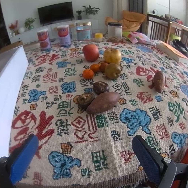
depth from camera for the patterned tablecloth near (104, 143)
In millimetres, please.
approximately 198 millimetres
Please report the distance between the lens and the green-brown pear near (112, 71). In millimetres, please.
approximately 318 millimetres
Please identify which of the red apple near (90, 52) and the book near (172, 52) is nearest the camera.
the red apple
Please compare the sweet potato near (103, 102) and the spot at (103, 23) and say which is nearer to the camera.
the sweet potato near (103, 102)
